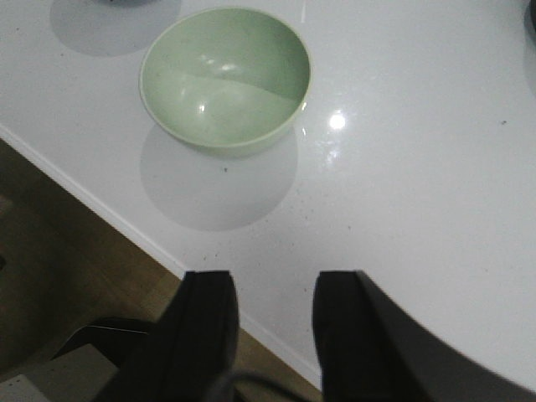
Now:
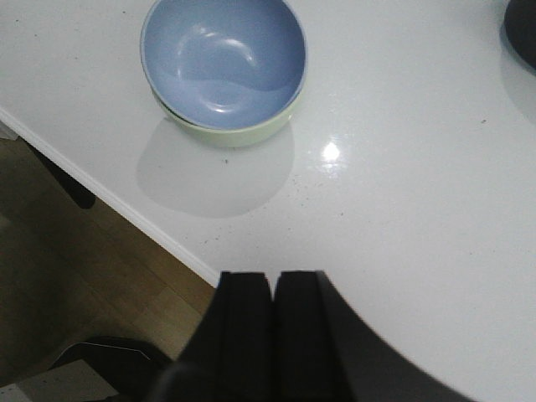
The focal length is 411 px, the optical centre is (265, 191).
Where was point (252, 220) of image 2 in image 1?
[253, 235]
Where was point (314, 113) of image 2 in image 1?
[320, 115]
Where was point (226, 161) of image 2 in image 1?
[225, 169]
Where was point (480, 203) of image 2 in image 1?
[496, 216]
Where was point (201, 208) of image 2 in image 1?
[200, 221]
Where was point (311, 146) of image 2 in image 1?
[317, 152]
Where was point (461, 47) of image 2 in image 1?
[480, 38]
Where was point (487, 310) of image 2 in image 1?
[501, 333]
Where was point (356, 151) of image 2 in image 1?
[364, 157]
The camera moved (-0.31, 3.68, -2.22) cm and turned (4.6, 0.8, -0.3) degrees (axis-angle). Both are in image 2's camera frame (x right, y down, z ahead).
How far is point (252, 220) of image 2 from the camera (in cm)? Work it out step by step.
Match in image 1: (253, 235)
Lens distortion: small
With the camera's turn undone = (253, 235) rotated by (-4.6, -0.8, 0.3) degrees = (247, 269)
Disparity in y = 269 - 220 = 49 px
Pixels from centre = 269 - 191 = 78 px
Depth = (focal length * move down - pixels from centre * move ahead) / disparity = (411 * 3.68 - 78 * (-2.22)) / 49 = (1512.48 - (-173.16)) / 49 = 1685.64 / 49 = 34.4 cm
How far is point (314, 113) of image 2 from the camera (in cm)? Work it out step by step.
Match in image 1: (320, 115)
Lens distortion: small
With the camera's turn undone = (320, 115) rotated by (-4.6, -0.8, 0.3) degrees = (314, 149)
Disparity in y = 149 - 113 = 36 px
Pixels from centre = 149 - 191 = -42 px
Depth = (focal length * move down - pixels from centre * move ahead) / disparity = (411 * 3.68 - (-42) * (-2.22)) / 36 = (1512.48 - 93.24) / 36 = 1419.24 / 36 = 39.4 cm
